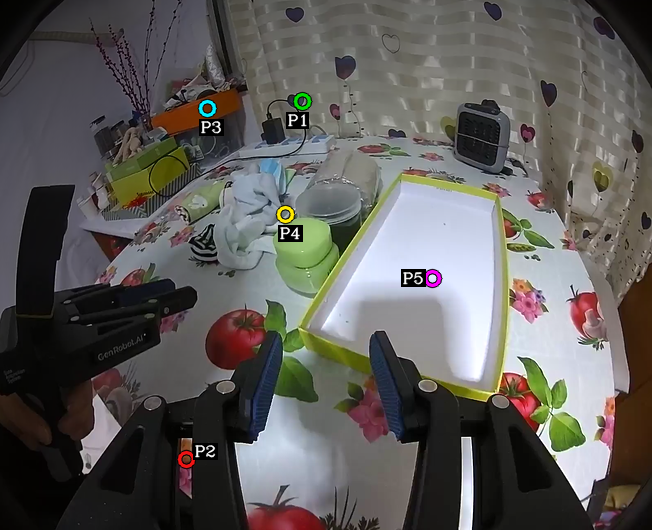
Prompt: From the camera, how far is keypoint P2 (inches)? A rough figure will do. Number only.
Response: 5

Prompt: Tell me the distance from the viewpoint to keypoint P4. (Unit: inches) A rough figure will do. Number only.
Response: 13

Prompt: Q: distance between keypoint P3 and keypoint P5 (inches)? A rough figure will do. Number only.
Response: 27

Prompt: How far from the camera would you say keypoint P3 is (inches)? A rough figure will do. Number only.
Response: 21

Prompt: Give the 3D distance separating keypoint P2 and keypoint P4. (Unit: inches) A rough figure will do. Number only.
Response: 12

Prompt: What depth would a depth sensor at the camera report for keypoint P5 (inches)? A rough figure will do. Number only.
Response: 9

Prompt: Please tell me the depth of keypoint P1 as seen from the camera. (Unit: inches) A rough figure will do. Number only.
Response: 23

